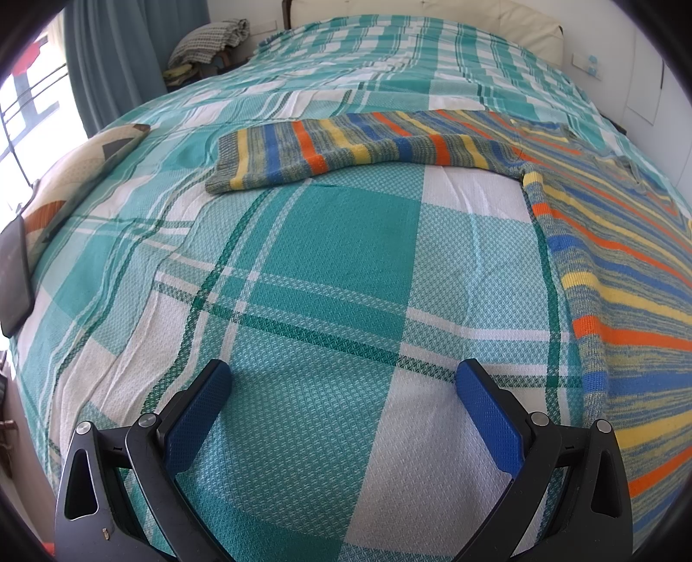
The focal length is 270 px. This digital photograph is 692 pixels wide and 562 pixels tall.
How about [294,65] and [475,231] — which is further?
[294,65]

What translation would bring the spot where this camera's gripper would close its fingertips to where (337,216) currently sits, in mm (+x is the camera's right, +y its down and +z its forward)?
(-3, -72, 7)

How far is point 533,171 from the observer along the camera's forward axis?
0.137 metres

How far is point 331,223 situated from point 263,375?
0.081 m

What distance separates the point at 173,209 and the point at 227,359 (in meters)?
0.128

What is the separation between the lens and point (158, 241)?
0.139 meters

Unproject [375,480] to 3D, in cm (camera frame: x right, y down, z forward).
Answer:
(1.1, 6.5, 7.1)

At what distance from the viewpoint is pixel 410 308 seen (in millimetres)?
103

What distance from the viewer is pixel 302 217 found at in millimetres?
138

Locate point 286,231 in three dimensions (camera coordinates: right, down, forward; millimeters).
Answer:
(-29, -28, 132)

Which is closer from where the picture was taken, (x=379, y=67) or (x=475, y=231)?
(x=475, y=231)

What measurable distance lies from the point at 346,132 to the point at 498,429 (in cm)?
21.1

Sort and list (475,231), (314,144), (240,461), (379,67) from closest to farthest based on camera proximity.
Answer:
1. (240,461)
2. (475,231)
3. (314,144)
4. (379,67)

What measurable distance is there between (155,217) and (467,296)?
20.5cm

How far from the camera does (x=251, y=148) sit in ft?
0.614

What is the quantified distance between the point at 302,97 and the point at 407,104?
0.398ft

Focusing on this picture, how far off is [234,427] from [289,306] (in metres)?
0.054

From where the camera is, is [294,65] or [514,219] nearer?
[514,219]

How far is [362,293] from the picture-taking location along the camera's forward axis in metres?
0.108

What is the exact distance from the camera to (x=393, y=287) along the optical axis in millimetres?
109

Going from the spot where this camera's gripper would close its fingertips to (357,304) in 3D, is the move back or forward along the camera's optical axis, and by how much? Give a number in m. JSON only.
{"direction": "back", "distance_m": 0.025}

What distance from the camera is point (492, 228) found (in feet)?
0.417

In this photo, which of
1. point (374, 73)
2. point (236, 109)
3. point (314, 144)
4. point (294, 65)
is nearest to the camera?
point (314, 144)

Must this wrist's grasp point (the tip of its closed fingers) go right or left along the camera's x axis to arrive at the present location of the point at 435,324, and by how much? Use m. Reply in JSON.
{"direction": "right", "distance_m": 0.037}

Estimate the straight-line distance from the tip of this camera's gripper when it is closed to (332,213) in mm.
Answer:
74

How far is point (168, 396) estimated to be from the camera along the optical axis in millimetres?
86

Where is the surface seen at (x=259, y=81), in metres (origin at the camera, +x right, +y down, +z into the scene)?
(-0.178, -0.441, 0.429)
